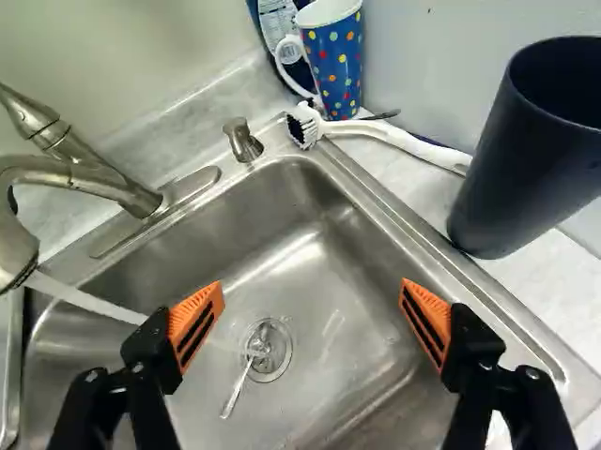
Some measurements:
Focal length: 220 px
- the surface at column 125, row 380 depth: 9.9 centimeters
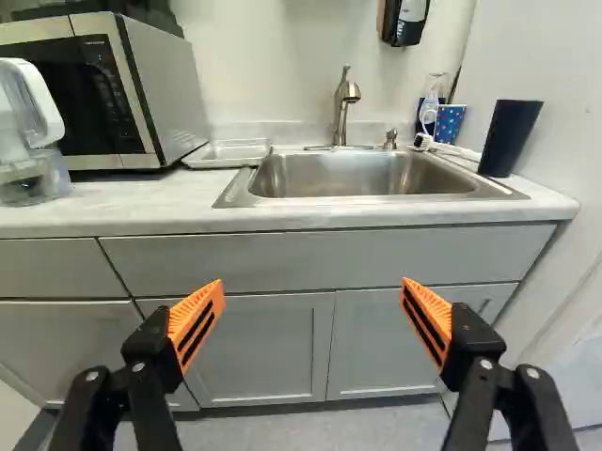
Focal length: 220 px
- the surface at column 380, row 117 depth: 89.3 centimeters
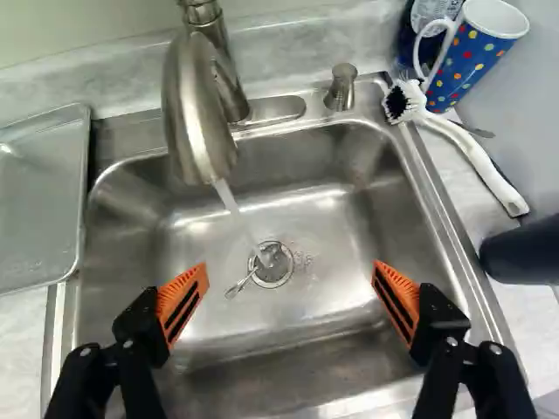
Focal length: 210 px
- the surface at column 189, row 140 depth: 14.4 centimeters
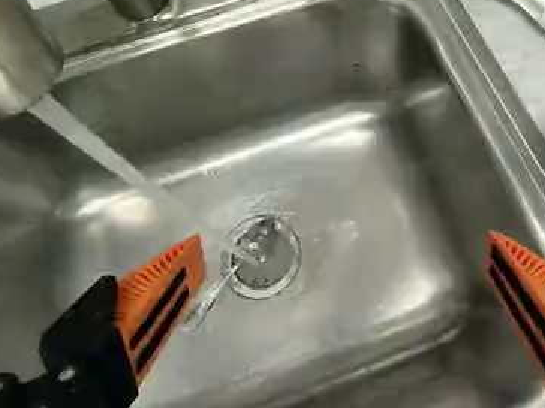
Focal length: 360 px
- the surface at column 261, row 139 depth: 53.8 centimeters
